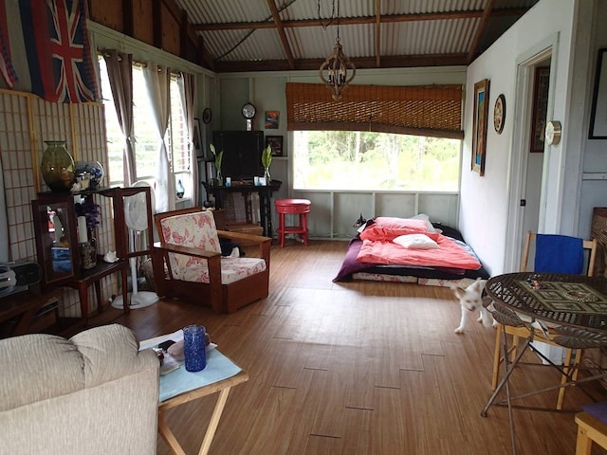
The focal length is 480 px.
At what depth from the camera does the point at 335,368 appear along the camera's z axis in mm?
3143

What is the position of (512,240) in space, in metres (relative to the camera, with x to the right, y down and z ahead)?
(1.83, 0.11, 4.19)

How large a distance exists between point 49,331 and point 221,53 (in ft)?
16.0

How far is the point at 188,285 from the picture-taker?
4.29 m

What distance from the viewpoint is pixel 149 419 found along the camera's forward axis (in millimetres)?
1435

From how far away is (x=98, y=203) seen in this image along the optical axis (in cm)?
429

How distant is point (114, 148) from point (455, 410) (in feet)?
12.3

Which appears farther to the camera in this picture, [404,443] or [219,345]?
[219,345]

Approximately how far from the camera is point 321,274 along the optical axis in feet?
17.6

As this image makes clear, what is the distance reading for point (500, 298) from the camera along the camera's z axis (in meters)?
2.22

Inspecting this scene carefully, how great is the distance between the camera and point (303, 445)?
2.37 meters

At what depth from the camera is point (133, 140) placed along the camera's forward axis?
475 cm

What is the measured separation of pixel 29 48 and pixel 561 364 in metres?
4.20

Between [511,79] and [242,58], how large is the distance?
408 centimetres

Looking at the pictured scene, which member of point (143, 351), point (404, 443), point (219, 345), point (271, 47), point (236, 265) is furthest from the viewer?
point (271, 47)

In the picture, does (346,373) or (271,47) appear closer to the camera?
(346,373)

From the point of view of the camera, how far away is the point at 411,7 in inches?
224

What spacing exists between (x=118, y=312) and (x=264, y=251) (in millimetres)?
1384

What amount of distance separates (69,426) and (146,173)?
424cm

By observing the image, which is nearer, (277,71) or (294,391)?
(294,391)

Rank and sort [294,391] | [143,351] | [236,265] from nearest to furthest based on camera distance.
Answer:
[143,351], [294,391], [236,265]

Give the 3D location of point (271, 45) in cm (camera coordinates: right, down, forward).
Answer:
(-44, -255, 669)

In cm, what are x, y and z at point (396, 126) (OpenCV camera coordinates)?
(134, -145, 686)
